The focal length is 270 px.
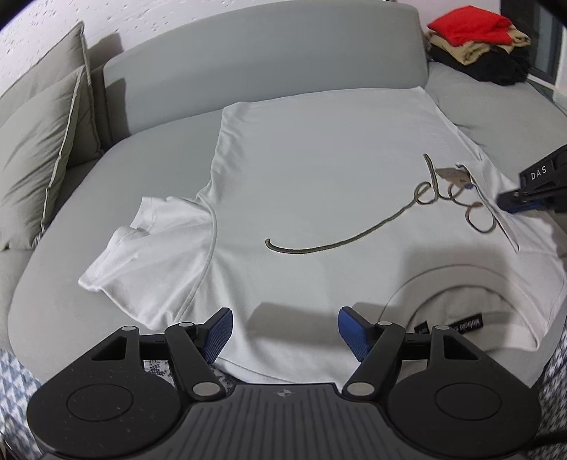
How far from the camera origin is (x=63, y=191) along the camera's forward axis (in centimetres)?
44.7

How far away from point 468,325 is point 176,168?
407 mm

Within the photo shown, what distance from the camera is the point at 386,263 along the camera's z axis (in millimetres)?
196

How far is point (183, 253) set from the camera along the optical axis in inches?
9.56

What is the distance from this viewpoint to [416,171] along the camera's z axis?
10.58 inches

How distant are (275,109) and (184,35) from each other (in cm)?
33.7

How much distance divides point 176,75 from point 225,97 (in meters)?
0.15

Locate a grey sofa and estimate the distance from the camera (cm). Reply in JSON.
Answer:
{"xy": [266, 71], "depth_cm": 48.0}

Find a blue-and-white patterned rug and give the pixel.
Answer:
(13,381)

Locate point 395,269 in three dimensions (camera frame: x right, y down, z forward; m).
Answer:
(0.084, 0.014, 0.191)

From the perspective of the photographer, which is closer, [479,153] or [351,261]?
[351,261]

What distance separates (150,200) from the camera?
1.014 feet

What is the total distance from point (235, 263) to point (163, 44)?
62.4cm

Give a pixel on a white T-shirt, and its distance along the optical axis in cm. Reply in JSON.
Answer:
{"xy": [312, 184], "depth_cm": 27.8}

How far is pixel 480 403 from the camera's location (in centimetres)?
4.5

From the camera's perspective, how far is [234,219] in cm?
26.1

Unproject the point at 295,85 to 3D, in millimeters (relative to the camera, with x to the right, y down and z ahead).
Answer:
(18, -359, 493)

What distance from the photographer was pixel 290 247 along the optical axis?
224 mm

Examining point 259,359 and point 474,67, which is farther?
point 474,67

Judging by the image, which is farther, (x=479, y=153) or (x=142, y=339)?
(x=479, y=153)
